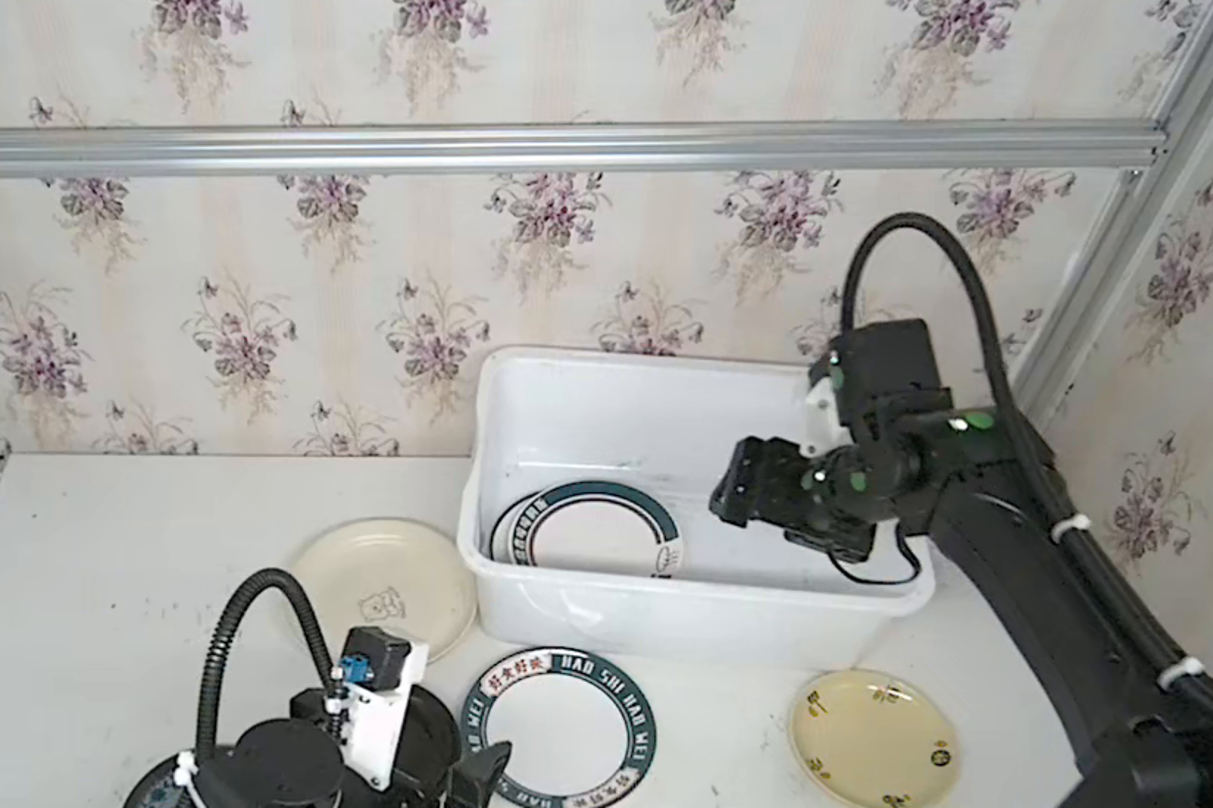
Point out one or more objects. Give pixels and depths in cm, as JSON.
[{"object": "aluminium frame", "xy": [1149, 147], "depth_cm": 98.8}]
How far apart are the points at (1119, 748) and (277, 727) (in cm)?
39.9
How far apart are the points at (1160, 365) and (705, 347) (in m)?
0.438
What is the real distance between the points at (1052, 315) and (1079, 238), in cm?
9.3
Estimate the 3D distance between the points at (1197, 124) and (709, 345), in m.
0.474
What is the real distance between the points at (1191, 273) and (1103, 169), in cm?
13.3
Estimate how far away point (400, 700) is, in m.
0.628
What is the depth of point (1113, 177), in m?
1.034
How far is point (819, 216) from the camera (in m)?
1.086
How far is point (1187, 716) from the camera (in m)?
0.494
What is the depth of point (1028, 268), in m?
1.112
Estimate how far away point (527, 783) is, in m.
0.962
